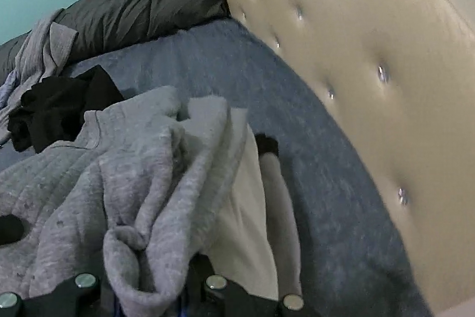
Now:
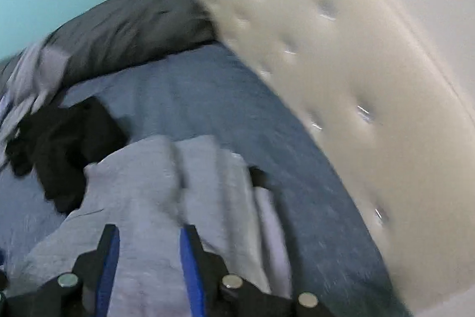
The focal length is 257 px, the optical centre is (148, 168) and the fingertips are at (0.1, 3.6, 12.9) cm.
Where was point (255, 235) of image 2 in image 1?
[262, 208]
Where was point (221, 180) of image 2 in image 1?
[222, 137]
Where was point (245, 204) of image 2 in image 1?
[252, 171]
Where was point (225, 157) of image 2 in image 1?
[228, 116]
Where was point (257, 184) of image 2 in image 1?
[264, 151]
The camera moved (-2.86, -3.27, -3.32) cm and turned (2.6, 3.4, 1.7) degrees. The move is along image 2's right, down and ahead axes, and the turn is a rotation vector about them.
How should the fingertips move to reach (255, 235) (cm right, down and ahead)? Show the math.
Same point in image 1: (262, 208)
Lens distortion: too large to triangulate
Estimated depth ≈ 23.6 cm
Right of the camera ≈ 10.7 cm
Down from the camera ≈ 6.7 cm
From the fingertips = (right, down, depth) - fingertips = (10.7, 6.7, 23.6) - (0.1, 3.6, 12.9) = (10.6, 3.1, 10.7) cm
Between the fingers? no
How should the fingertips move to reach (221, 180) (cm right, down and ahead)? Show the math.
Same point in image 1: (222, 137)
Lens distortion: small
Corrected for the turn = (222, 137) rotated by (-2.6, -3.4, -1.7) degrees = (205, 147)
Disparity in y = 147 - 180 = -33 px
Pixels from centre = 147 - 168 = -21 px
Depth = (focal length · move down - pixels from centre · move ahead) / disparity = (257 · (-3.27) - (-21) · (-3.32)) / (-33) = (-840.39 - 69.72) / (-33) = -910.11 / (-33) = 27.6 cm
Right of the camera ≈ 8.0 cm
Down from the camera ≈ 1.3 cm
From the fingertips = (right, down, depth) - fingertips = (8.0, 1.3, 27.6) - (0.1, 3.6, 12.9) = (7.9, -2.3, 14.7) cm
Between the fingers? no
